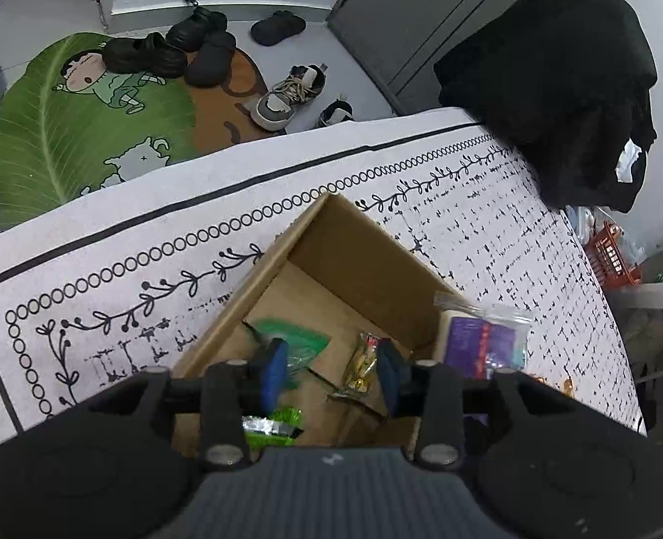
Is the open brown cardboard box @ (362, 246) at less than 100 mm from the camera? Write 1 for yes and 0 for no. 0
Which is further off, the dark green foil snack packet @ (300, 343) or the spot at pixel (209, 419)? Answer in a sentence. In this photo, of the dark green foil snack packet @ (300, 343) and the spot at pixel (209, 419), the more distant one is the dark green foil snack packet @ (300, 343).
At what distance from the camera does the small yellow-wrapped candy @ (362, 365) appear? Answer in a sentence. The camera is separated from the small yellow-wrapped candy @ (362, 365) by 287 mm.
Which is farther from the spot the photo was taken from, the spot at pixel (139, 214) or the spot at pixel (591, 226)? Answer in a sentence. Of the spot at pixel (139, 214) and the spot at pixel (591, 226), the one with the larger depth is the spot at pixel (591, 226).
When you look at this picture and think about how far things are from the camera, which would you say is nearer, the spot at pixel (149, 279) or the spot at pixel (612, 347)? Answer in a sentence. The nearer to the camera, of the spot at pixel (149, 279) and the spot at pixel (612, 347), is the spot at pixel (149, 279).
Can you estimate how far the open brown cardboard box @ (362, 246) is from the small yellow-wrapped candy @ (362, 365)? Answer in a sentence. The distance of the small yellow-wrapped candy @ (362, 365) from the open brown cardboard box @ (362, 246) is about 96 mm.
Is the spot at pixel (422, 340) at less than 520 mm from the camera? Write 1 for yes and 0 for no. 1
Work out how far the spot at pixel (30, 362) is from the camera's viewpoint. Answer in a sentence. Looking through the camera, the spot at pixel (30, 362) is about 186 mm away.
